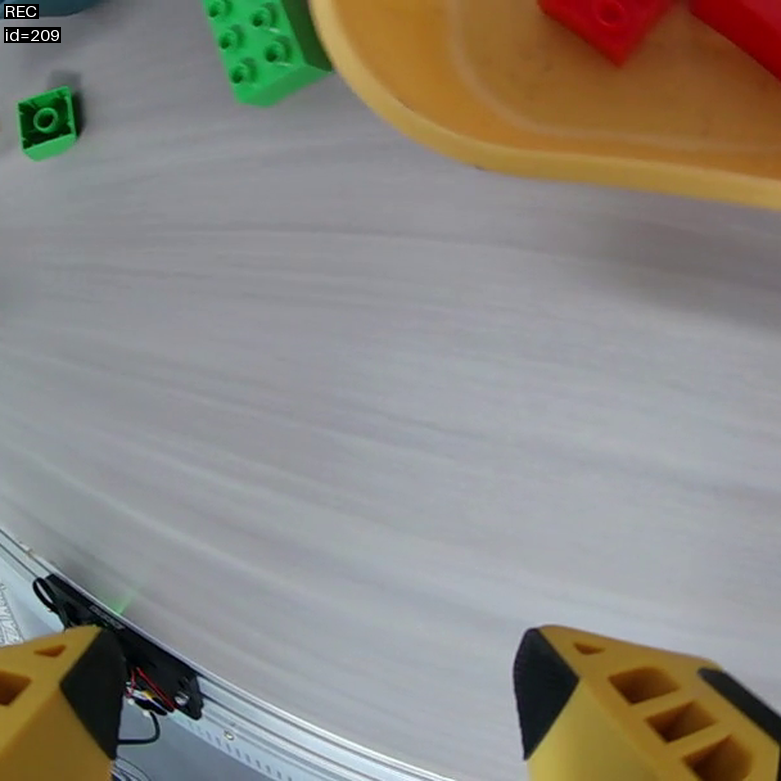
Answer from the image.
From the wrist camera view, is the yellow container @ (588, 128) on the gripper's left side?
no
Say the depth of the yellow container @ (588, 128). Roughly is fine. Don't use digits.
one hundred thirty millimetres
